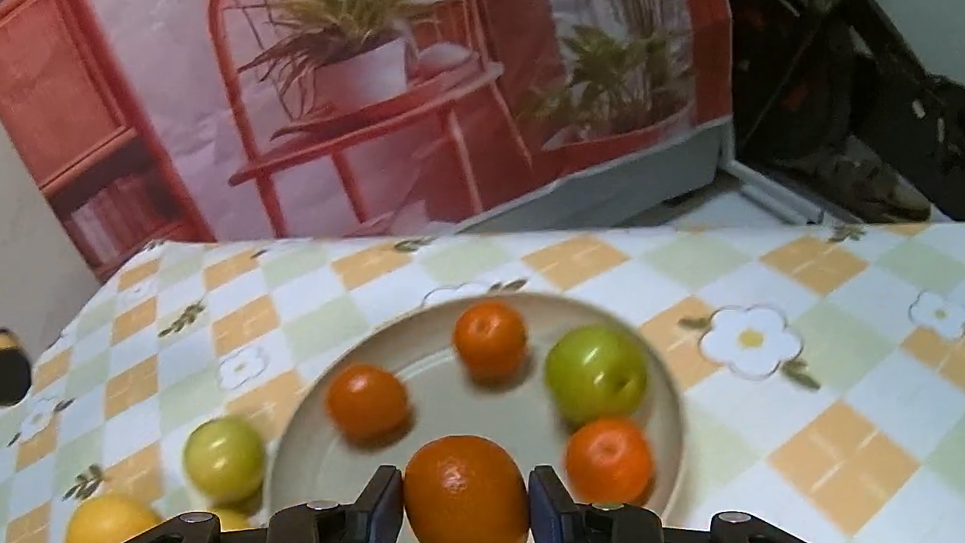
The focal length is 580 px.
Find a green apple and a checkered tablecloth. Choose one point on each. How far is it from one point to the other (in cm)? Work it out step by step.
Green apple: at (596, 374), depth ≈ 24.5 cm
Checkered tablecloth: at (843, 408), depth ≈ 23.6 cm
Offset in the image plane ≈ 12.7 cm
Depth offset = 24.5 - 23.6 = 0.9 cm
Total distance = √(offset in the image plane² + depth offset²) = √(12.7² + 0.9²) = 12.7 cm
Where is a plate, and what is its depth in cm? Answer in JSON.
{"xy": [307, 423], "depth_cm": 30.2}
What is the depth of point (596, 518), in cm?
10.7
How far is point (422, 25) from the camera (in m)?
0.79
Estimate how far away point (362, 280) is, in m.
0.43
